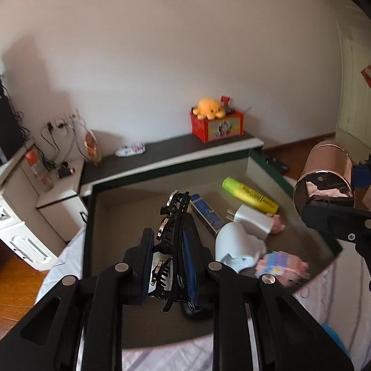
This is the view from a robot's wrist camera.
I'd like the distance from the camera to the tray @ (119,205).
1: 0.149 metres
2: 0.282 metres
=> 2
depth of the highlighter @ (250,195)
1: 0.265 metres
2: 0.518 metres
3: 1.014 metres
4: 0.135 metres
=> 1
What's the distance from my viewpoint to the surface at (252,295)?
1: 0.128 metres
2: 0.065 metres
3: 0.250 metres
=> 2
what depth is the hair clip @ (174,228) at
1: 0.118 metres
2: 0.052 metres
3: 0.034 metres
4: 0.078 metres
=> 1
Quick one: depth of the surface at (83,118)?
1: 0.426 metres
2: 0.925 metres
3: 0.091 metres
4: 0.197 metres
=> 2
